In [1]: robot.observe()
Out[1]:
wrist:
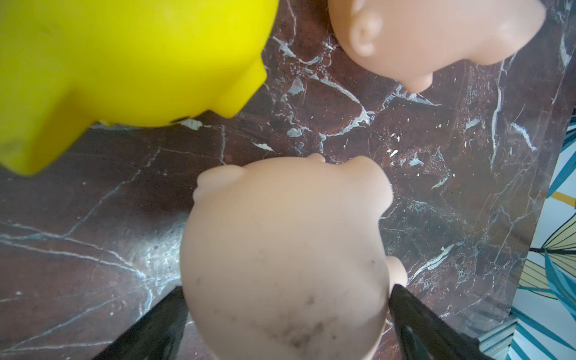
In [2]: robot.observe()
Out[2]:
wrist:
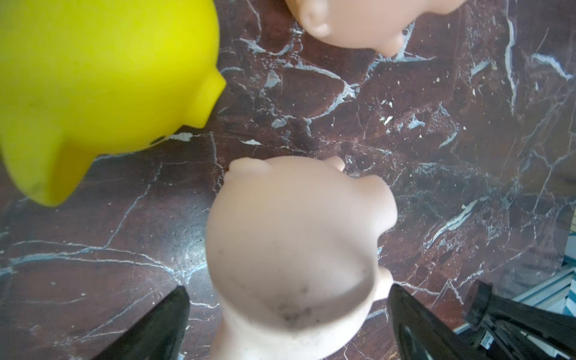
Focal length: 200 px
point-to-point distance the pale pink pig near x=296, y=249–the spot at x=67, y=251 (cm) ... 16
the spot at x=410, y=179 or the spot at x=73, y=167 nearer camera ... spot at x=73, y=167
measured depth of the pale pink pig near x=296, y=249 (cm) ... 8
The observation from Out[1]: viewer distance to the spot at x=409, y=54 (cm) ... 11
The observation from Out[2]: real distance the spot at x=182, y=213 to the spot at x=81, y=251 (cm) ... 7
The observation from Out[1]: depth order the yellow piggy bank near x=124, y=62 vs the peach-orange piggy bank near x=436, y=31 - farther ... peach-orange piggy bank
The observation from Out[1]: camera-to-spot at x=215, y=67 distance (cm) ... 6
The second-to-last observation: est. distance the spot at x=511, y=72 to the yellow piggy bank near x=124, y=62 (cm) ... 44
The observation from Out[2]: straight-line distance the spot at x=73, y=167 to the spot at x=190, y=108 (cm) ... 5
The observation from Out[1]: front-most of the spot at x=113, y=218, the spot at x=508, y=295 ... spot at x=113, y=218
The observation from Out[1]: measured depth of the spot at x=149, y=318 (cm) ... 7
